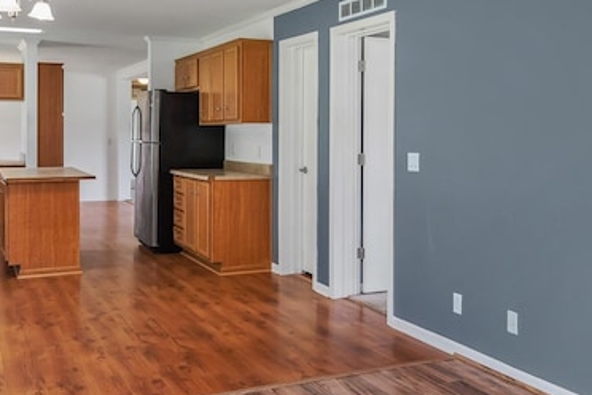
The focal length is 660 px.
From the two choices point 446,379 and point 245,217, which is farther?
point 245,217

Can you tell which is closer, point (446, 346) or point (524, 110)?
point (524, 110)

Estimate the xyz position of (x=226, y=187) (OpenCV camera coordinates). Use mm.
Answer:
(-616, -96, 5880)

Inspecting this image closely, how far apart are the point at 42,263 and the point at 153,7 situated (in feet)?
7.96

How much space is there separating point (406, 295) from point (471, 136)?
1.16 metres

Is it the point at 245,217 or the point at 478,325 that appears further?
the point at 245,217

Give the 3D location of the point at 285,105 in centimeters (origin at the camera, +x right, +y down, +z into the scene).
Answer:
(-9, -80, 572)

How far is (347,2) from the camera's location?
4.75 meters

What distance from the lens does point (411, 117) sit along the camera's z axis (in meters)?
4.12

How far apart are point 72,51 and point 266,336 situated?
5895 mm

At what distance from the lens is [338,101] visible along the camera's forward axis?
4973 mm

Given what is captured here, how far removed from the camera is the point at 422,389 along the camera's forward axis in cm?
334

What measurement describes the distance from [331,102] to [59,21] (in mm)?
3153

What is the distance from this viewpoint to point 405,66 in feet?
13.6

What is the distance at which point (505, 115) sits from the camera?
3430 millimetres

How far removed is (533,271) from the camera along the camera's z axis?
3.31 metres

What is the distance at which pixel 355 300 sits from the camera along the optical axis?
16.8 ft

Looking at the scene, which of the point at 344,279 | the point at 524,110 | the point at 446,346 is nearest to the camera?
the point at 524,110

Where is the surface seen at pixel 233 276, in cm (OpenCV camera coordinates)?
(-55, 69, 586)

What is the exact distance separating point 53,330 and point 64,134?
7139 mm

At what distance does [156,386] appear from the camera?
10.9 feet

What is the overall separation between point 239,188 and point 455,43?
8.94ft

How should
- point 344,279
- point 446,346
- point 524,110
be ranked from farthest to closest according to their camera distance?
1. point 344,279
2. point 446,346
3. point 524,110
